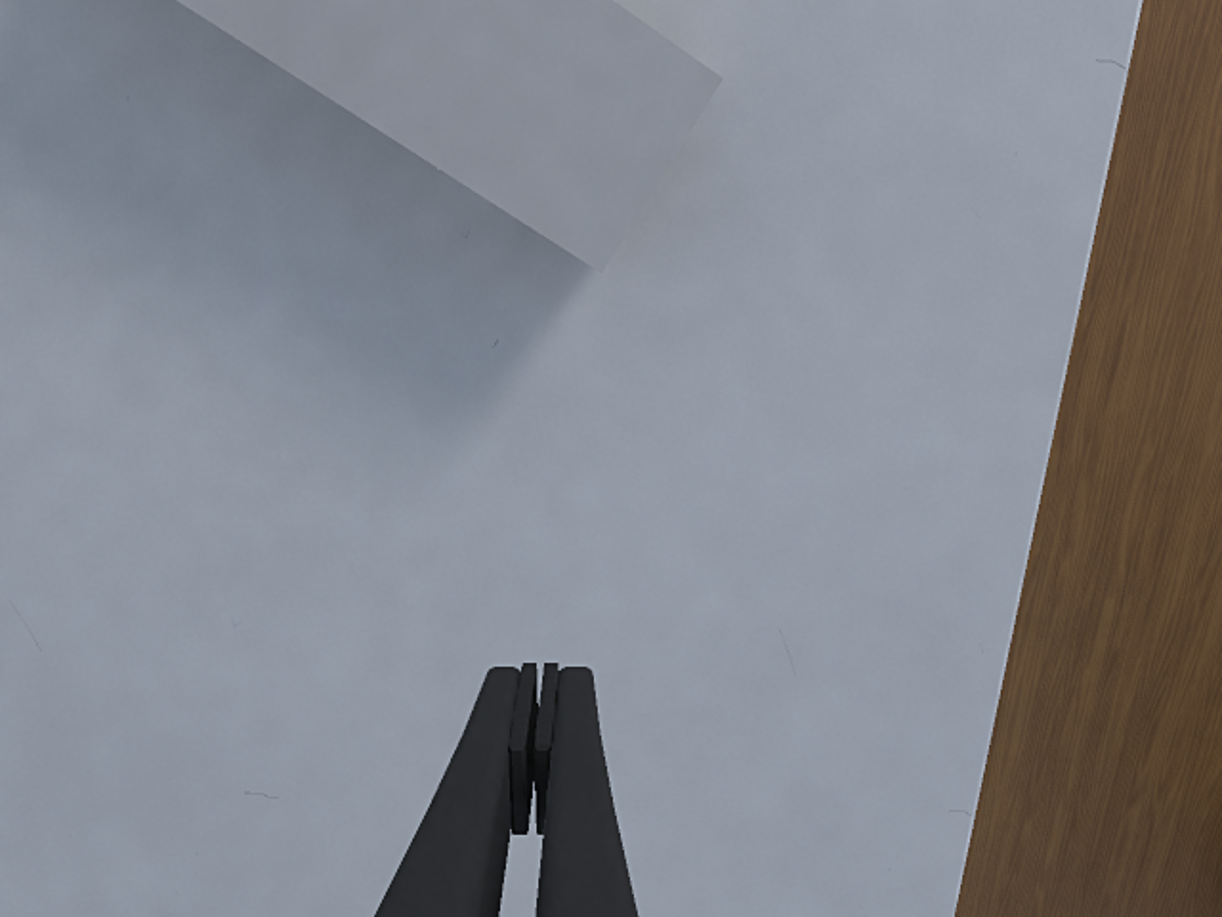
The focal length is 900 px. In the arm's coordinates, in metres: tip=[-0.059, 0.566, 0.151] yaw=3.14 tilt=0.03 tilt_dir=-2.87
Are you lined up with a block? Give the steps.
Block: at (501, 96)
Going straight down, the gripper lands at: (555, 513)
Error right in the image: about -0.007 m
Error up in the image: about 0.093 m
Image right, in the arm's axes = (cos(yaw), sin(yaw)) = (cos(3.14), sin(3.14)) = (-1.000, 0.002)
Image up, in the arm's axes = (-sin(yaw), cos(yaw)) = (-0.002, -1.000)
Move = error right * image right + error up * image up = -0.007 * (-1.000, 0.002) + 0.093 * (-0.002, -1.000) = (0.007, -0.093) m
New position = tip + move = (-0.059, 0.566) + (0.007, -0.093) = (-0.052, 0.473) m
Length of the move = sqrt(0.007^2 + (-0.093)^2) = 0.093 m
Lined up (within 0.02 m)? 0.093 >= 0.02, so no
